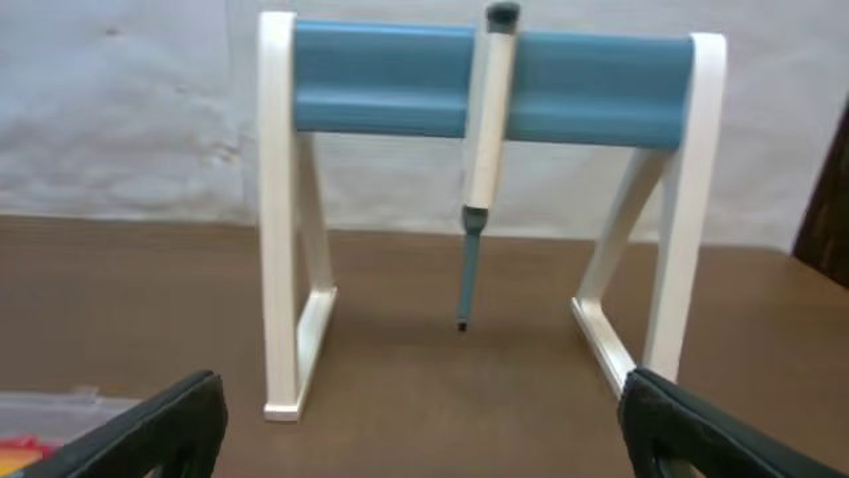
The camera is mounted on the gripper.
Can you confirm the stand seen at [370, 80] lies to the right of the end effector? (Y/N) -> N
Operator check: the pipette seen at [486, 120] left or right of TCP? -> right
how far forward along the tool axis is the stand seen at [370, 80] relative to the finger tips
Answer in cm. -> roughly 23.6 cm
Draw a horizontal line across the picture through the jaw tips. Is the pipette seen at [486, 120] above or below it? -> above
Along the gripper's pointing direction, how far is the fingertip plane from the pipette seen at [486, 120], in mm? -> roughly 206 mm
